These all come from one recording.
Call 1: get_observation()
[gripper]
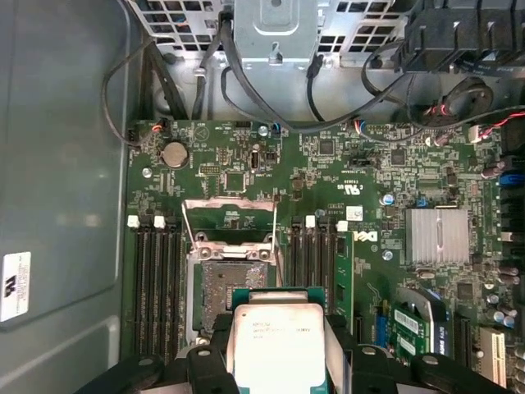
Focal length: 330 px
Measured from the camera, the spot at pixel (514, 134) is 24.8 cm away.
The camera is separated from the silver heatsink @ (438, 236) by 25.0 cm.
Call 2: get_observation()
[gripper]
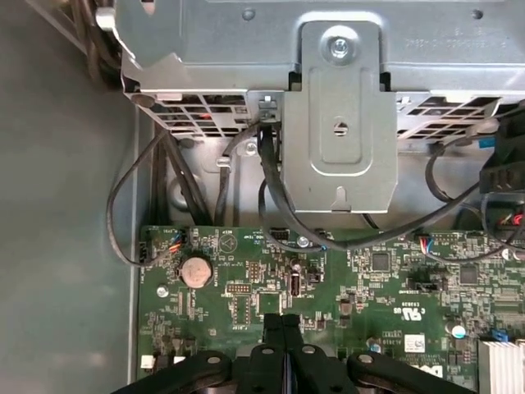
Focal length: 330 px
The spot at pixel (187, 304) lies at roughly 21.9 cm from the camera.
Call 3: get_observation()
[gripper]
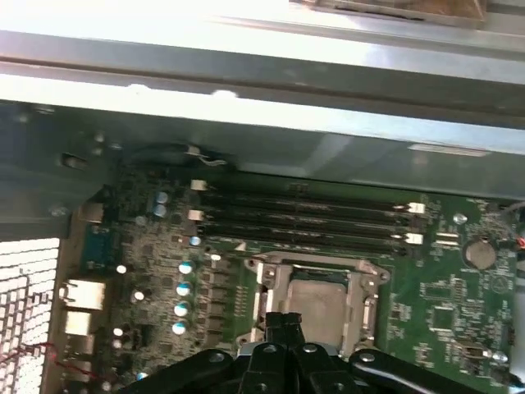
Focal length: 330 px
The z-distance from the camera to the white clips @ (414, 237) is 21.5 cm.
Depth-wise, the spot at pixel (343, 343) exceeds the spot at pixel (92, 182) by 4.5 cm.
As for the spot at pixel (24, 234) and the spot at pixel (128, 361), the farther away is the spot at pixel (128, 361).
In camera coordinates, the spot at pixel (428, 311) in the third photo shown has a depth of 23.0 cm.
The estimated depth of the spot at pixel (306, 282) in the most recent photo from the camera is 22.2 cm.
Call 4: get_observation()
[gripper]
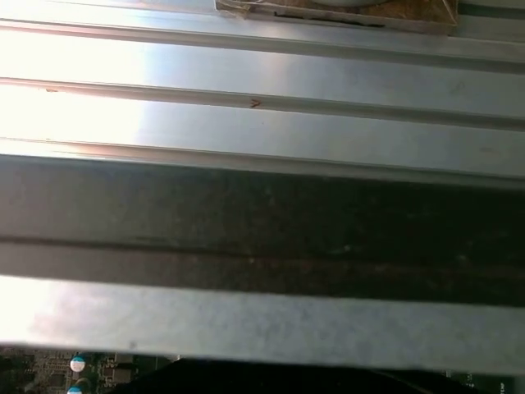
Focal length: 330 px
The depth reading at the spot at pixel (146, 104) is 21.0 cm.
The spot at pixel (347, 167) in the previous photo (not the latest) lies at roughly 19.1 cm from the camera.
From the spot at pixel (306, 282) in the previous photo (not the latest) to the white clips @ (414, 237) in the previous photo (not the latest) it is 7.8 cm.
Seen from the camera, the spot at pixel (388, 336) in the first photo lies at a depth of 23.6 cm.
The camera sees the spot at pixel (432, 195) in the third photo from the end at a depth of 23.0 cm.
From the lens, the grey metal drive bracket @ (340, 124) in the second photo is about 14.0 cm away.
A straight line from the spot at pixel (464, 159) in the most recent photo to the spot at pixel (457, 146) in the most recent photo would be 0.9 cm long.
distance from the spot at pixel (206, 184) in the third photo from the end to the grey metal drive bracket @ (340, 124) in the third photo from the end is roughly 12.6 cm
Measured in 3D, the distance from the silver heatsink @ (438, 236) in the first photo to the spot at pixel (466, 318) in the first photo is 6.7 cm.
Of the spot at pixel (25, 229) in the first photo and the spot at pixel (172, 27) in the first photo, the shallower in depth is the spot at pixel (25, 229) in the first photo.
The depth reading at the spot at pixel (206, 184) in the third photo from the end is 24.0 cm.
